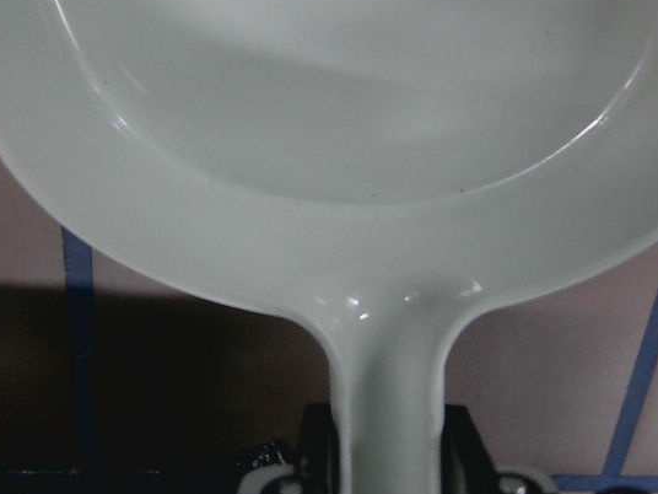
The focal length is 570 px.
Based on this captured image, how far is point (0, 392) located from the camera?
23.5 centimetres

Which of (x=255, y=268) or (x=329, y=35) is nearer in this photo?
(x=255, y=268)

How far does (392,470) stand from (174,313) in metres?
0.118

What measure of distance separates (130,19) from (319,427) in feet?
0.451

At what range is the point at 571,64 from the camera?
19.0cm

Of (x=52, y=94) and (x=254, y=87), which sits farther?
(x=254, y=87)

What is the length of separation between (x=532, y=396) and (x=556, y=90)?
135mm

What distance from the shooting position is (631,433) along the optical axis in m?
0.263

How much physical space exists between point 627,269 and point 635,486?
0.122 metres

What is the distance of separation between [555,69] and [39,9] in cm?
16.5

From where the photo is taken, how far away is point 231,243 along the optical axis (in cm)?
17.3

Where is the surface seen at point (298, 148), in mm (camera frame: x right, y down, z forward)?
(-10, -35, 199)

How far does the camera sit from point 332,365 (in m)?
0.150

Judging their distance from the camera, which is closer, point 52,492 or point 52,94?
point 52,94

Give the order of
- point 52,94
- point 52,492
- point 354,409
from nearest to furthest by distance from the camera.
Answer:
1. point 354,409
2. point 52,94
3. point 52,492

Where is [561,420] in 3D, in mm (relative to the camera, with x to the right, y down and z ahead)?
(106, 79, 258)

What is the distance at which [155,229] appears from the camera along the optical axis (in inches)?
6.46

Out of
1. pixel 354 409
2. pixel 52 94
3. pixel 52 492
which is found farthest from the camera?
pixel 52 492

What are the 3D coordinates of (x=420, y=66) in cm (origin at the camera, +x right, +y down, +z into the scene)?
(3.1, -6.2, 19.4)

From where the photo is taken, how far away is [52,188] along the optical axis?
150mm

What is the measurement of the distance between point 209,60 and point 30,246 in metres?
0.097

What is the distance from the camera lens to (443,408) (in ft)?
0.483

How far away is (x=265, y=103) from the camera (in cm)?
19.6
